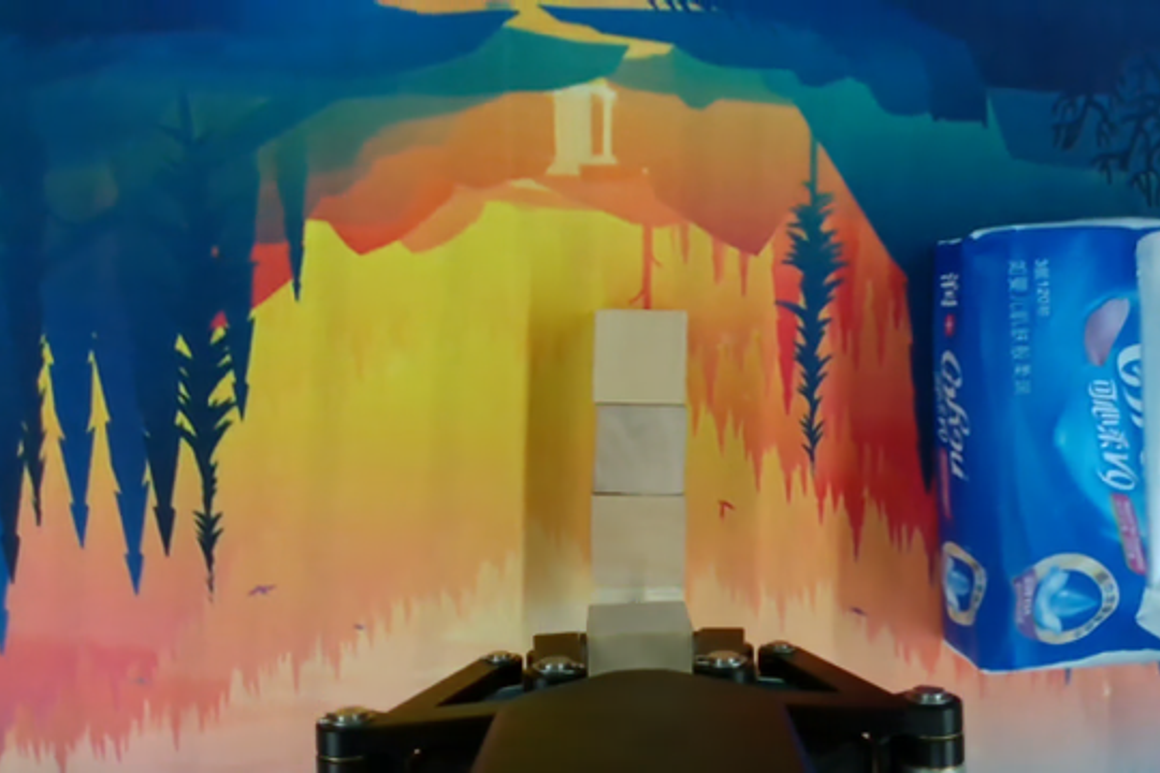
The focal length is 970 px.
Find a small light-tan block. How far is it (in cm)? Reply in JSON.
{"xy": [634, 522], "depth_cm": 30.5}
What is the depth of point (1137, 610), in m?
0.298
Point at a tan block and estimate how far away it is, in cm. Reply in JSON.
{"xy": [641, 336], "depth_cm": 30.3}
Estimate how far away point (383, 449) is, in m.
0.327
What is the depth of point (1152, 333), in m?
0.294
